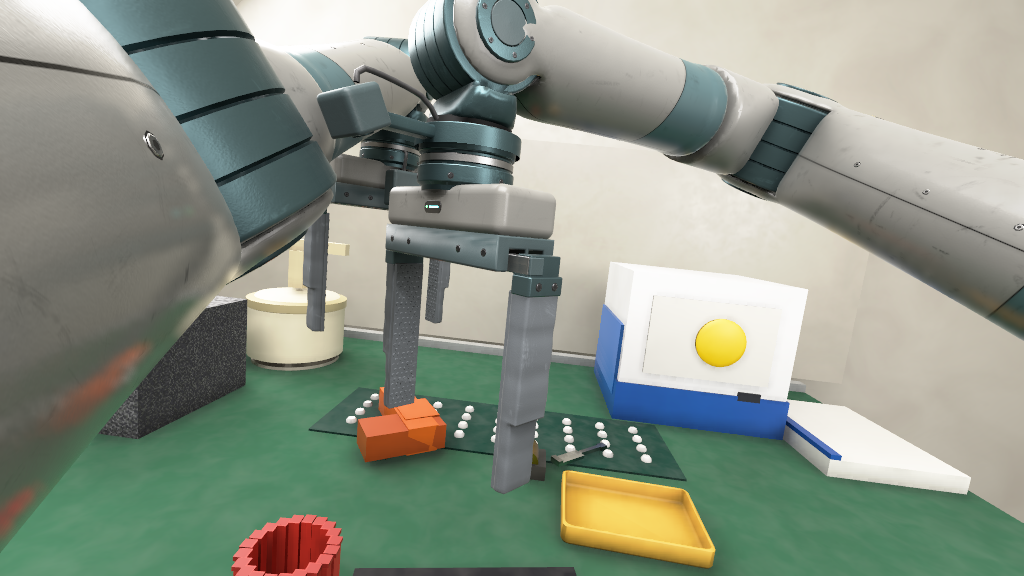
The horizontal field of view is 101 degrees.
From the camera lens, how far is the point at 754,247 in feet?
4.781

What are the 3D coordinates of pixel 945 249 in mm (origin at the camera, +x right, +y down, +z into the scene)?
(279, -25, 273)

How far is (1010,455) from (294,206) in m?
2.836

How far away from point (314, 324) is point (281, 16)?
196.1cm

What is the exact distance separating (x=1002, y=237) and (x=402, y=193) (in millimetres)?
369

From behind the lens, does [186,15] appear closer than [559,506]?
Yes

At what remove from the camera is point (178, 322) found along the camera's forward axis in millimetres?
76

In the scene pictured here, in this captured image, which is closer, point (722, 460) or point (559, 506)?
point (559, 506)

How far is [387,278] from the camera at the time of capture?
0.341 m

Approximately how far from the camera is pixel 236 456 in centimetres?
69.2

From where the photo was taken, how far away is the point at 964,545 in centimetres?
65.7

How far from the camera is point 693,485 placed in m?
0.746

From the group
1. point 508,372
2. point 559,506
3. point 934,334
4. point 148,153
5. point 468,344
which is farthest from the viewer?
point 934,334

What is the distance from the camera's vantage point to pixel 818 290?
4.789 ft

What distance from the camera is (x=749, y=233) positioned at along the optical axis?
4.766 ft

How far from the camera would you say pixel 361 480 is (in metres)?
0.663

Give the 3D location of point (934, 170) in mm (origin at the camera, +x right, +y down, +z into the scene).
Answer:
(285, -79, 285)

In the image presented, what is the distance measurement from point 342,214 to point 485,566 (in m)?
1.330

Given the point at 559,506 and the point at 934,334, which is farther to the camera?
the point at 934,334

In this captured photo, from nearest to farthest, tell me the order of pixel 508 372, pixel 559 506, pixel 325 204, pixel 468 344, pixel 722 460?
1. pixel 325 204
2. pixel 508 372
3. pixel 559 506
4. pixel 722 460
5. pixel 468 344

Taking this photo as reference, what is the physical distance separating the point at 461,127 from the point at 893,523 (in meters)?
0.928

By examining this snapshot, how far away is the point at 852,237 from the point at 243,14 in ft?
7.598

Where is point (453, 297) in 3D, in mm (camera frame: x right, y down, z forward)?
(-215, 35, 1554)
